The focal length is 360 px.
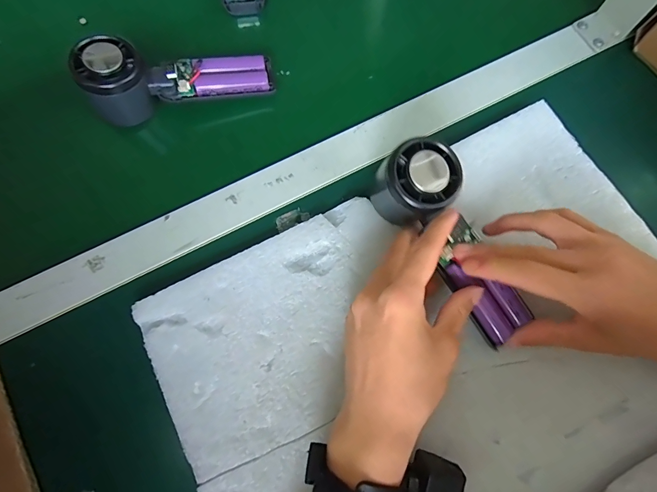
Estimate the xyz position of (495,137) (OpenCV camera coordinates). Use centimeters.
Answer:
(15.1, -9.9, 32.5)

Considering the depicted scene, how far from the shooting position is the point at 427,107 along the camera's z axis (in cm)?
34.5

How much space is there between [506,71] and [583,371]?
29.6 centimetres

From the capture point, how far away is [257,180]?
1.056 ft

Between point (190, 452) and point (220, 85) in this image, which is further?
point (220, 85)

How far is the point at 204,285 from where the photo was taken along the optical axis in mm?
285

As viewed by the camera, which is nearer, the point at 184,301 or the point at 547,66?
the point at 184,301

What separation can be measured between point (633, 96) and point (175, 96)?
44.1 centimetres

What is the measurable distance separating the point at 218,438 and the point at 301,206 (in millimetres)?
191

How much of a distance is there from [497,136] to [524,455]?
0.848 feet

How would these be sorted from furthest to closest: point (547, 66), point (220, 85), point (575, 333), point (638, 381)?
point (547, 66)
point (220, 85)
point (638, 381)
point (575, 333)

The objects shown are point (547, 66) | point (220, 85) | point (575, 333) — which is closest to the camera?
point (575, 333)

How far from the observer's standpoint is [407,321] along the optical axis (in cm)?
21.1

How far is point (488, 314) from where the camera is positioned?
0.266 m

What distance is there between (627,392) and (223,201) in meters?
0.352

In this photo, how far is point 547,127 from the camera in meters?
0.325

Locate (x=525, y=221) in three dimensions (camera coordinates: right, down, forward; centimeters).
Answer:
(14.3, -1.8, 26.2)

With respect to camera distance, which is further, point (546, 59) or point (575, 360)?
point (546, 59)

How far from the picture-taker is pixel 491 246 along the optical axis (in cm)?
25.5

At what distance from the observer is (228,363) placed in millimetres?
270

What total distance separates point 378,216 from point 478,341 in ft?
0.408

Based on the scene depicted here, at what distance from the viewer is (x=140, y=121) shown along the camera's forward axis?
34.2 centimetres

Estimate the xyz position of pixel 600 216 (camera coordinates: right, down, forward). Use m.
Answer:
(0.229, -0.025, 0.302)
